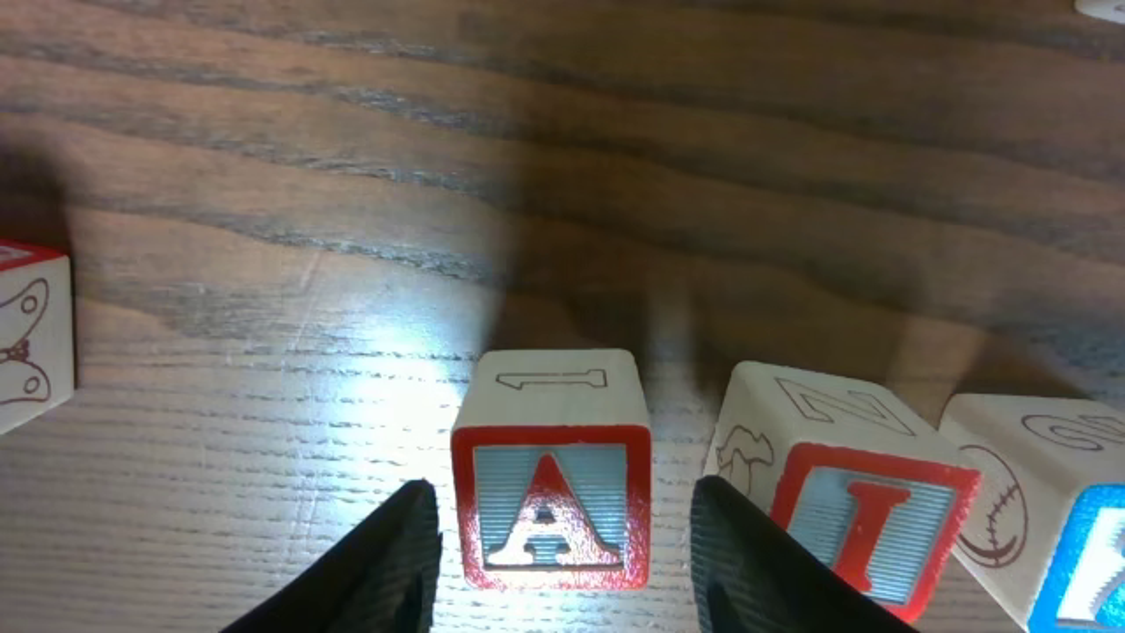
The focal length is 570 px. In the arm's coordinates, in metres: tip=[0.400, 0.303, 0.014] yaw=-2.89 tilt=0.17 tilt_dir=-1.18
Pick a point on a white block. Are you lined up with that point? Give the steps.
White block: pixel (37, 331)
Where the gripper would land: (556, 523)
Gap right in the picture ≈ -0.095 m
Gap up in the picture ≈ 0.029 m
Picture right, in the arm's axes = (cos(yaw), sin(yaw)) = (cos(-2.89), sin(-2.89)) = (-0.969, -0.249)
Picture up, in the arm's axes = (-sin(yaw), cos(yaw)) = (0.249, -0.969)
Move = gap right × picture right + gap up × picture up = -0.095 × (-0.969, -0.249) + 0.029 × (0.249, -0.969) = (0.099, -0.004) m
Goal = tip + move = (0.400, 0.303) + (0.099, -0.004) = (0.499, 0.299) m
Length of the move = √(0.099² + (-0.004)²) = 0.099 m
Lined up (within 0.02 m)? 0.099 ≥ 0.02, so no
